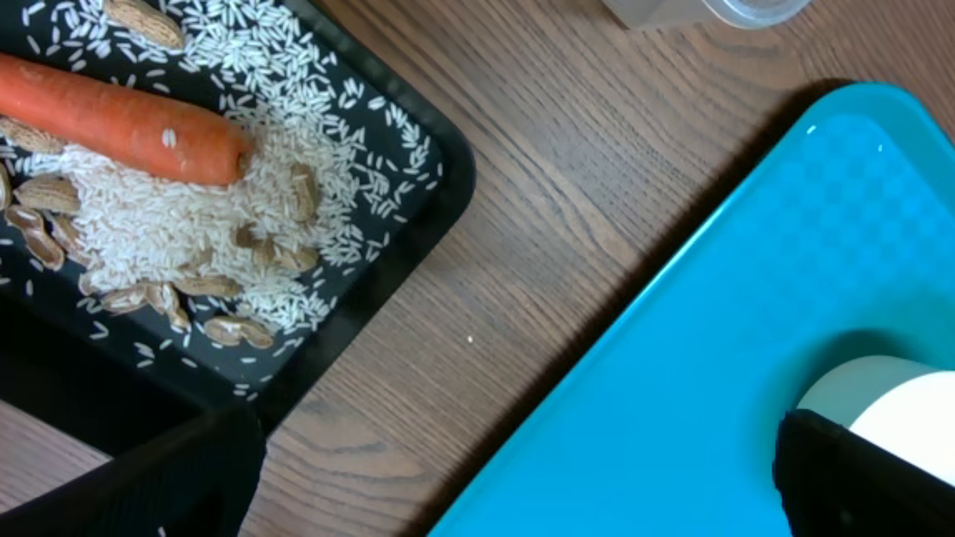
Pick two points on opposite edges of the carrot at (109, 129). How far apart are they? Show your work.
True span ≈ 2.6 cm
Edges: (103, 154), (121, 86)
Apparent span = √((121 - 103)² + (154 - 86)²) = 70 px
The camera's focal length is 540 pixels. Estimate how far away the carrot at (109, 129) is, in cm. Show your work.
Distance = focal length · true span / apparent span = 540 · 2.6 / 70 = 20.1 cm
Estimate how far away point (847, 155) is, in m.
0.284
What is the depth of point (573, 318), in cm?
27.9
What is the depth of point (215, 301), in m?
0.238
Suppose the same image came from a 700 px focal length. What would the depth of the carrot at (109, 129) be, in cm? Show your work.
Distance = focal length · true span / apparent span = 700 · 2.6 / 70 = 26.0 cm
